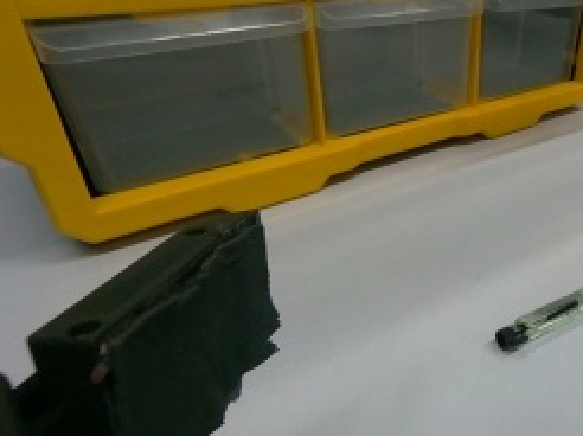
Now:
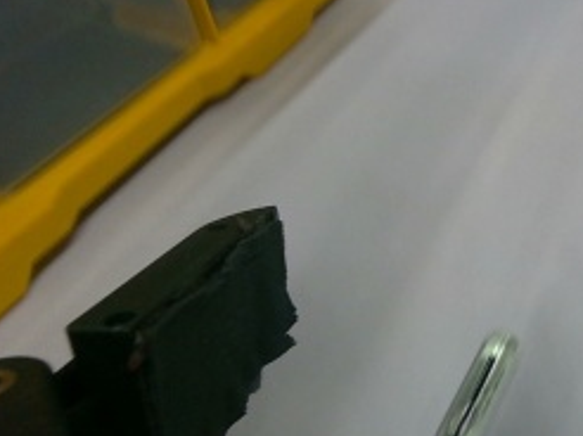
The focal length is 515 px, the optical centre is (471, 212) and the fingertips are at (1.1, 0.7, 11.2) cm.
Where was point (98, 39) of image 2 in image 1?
[411, 93]
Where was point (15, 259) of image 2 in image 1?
[323, 167]
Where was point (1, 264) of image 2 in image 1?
[316, 165]
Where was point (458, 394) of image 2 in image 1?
[540, 311]
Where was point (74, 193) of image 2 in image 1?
[365, 151]
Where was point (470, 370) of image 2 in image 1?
[557, 301]
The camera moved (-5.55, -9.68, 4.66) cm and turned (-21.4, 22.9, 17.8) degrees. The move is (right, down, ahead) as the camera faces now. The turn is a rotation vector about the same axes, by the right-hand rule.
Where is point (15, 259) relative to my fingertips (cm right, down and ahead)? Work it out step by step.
In image 1: (323, 167)
Lens distortion: small
Corrected for the turn = (323, 167) rotated by (21.4, -22.9, -17.8) degrees = (-25, 26)
Shift in y = 26 - 259 = -233 px
Pixels from centre = 26 - 212 = -186 px
Depth = (focal length × move down - pixels from centre × move ahead) / shift = (515 × (-9.68) - (-186) × 4.66) / (-233) = (-4985.2 - (-866.76)) / (-233) = -4118.44 / (-233) = 17.7 cm
Right of the camera ≈ -15.9 cm
Down from the camera ≈ 1.6 cm
From the fingertips = (right, down, depth) - fingertips = (-15.9, 1.6, 17.7) - (1.1, 0.7, 11.2) = (-17.0, 0.9, 6.5) cm
Between the fingers? no
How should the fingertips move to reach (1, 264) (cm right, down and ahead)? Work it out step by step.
In image 1: (316, 165)
Lens distortion: small
Corrected for the turn = (316, 165) rotated by (21.4, -22.9, -17.8) degrees = (-38, 26)
Shift in y = 26 - 264 = -238 px
Pixels from centre = 26 - 212 = -186 px
Depth = (focal length × move down - pixels from centre × move ahead) / shift = (515 × (-9.68) - (-186) × 4.66) / (-238) = (-4985.2 - (-866.76)) / (-238) = -4118.44 / (-238) = 17.3 cm
Right of the camera ≈ -16.0 cm
Down from the camera ≈ 1.8 cm
From the fingertips = (right, down, depth) - fingertips = (-16.0, 1.8, 17.3) - (1.1, 0.7, 11.2) = (-17.1, 1.1, 6.1) cm
Between the fingers? no
